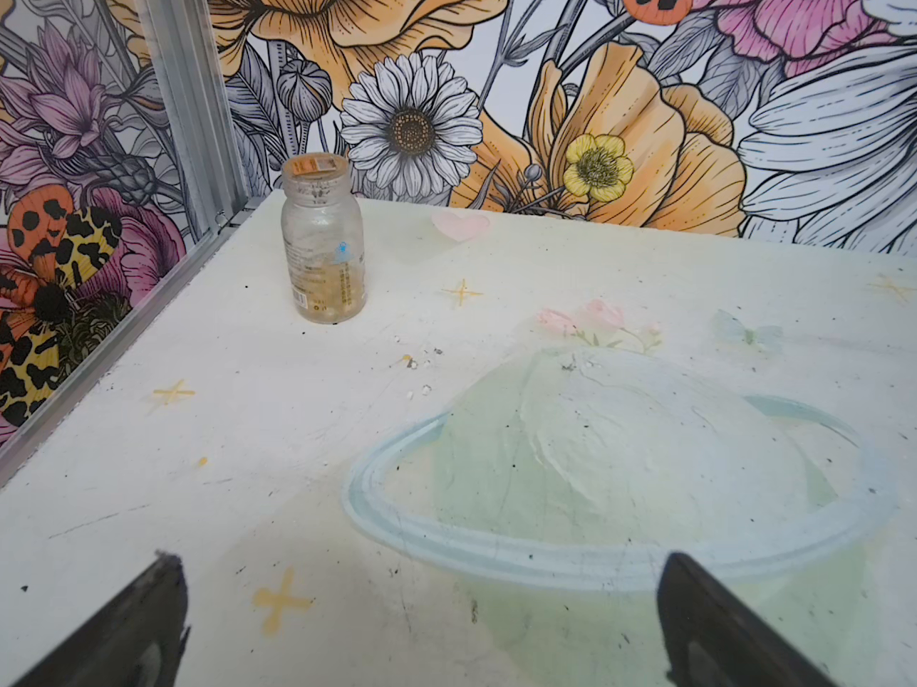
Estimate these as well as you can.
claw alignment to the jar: left 6.2 centimeters, then up 0.9 centimeters
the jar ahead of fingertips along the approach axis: 21.3 centimeters
